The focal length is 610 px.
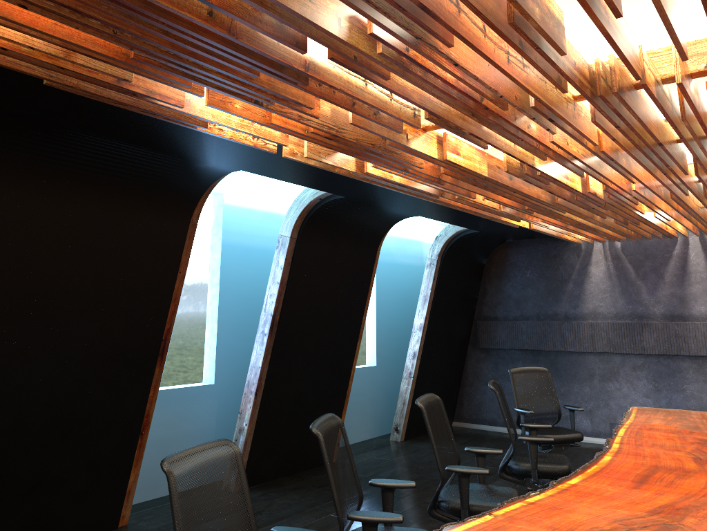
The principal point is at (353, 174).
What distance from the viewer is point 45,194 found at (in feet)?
14.6

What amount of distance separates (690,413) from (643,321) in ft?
8.20

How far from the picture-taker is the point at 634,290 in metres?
8.99

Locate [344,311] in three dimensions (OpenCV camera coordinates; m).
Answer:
(-0.11, 1.69, 7.46)

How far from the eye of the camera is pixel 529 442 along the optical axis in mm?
5188

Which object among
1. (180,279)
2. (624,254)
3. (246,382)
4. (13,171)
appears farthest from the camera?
(624,254)

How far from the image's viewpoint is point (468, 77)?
2.93m

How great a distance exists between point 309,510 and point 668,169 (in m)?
4.47

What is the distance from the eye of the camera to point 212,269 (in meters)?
7.34

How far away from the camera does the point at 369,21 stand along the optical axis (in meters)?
2.42

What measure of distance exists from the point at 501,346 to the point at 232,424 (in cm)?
484

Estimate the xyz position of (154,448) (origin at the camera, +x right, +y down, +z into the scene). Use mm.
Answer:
(-2052, 2817, 6237)

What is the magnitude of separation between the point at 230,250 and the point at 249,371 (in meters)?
1.53

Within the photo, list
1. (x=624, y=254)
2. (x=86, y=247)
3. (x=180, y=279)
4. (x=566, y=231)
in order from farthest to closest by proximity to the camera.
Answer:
(x=624, y=254) > (x=566, y=231) > (x=180, y=279) > (x=86, y=247)

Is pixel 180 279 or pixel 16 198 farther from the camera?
pixel 180 279

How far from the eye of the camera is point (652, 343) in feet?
28.5

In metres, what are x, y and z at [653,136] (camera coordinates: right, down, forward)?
(1.87, -0.24, 3.78)

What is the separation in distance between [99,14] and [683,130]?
11.2 ft

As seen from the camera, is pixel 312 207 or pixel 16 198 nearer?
pixel 16 198

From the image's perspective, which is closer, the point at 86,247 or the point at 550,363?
the point at 86,247

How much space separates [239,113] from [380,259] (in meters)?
6.97

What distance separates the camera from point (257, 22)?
2.38 m

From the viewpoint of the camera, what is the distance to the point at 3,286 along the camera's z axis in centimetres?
430
